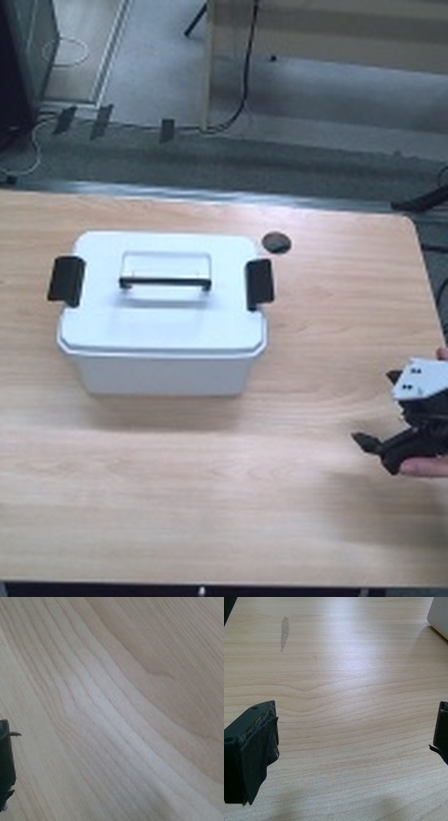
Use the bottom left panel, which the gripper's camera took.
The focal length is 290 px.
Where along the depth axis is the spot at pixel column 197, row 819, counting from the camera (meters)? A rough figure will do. approx. 0.16 m
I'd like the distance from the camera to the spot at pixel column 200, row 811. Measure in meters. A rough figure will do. approx. 0.16 m
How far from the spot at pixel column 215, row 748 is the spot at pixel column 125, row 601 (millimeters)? approx. 124 mm
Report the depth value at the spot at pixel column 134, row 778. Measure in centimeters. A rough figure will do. approx. 16 cm
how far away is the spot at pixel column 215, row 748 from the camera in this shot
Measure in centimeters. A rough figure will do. approx. 18 cm
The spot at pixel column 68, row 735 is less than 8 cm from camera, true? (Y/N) N
